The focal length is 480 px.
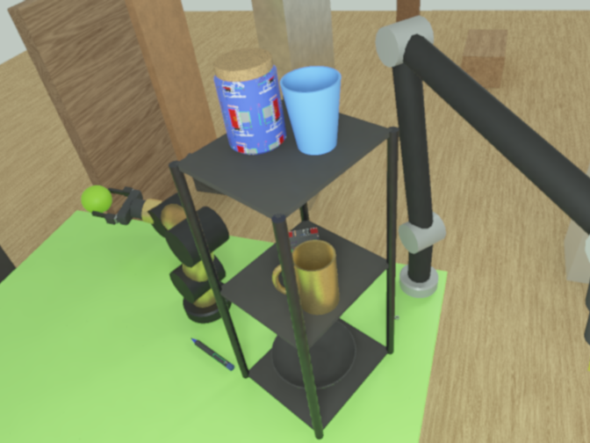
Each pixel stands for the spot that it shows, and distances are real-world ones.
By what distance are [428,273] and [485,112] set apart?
1.629 feet

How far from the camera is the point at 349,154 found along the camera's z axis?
65.3 centimetres

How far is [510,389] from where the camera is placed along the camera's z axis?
1763 millimetres

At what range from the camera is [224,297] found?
0.875 meters

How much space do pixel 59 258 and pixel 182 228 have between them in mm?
658

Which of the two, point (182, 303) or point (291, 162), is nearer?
point (291, 162)

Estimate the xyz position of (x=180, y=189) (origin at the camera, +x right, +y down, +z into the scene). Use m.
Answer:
(-0.167, -0.047, 0.707)

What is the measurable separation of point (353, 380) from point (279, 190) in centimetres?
54.9

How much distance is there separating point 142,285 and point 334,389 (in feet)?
1.967

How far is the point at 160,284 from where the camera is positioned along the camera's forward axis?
1.283 m

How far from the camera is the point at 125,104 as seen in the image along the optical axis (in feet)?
7.315

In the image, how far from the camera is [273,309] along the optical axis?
0.812 m

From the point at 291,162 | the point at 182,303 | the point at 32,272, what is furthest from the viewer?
the point at 32,272

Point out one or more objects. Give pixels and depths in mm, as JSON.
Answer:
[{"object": "jar", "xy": [250, 100], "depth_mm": 621}, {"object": "bowl", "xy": [323, 355], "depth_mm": 1042}, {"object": "marker", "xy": [213, 354], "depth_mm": 1076}, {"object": "mug", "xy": [314, 282], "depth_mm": 741}]

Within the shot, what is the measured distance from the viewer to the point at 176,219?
1.090 meters

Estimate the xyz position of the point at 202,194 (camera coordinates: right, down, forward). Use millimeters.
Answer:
(-561, -163, 2928)

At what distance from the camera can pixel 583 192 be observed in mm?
616

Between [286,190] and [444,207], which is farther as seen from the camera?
[444,207]
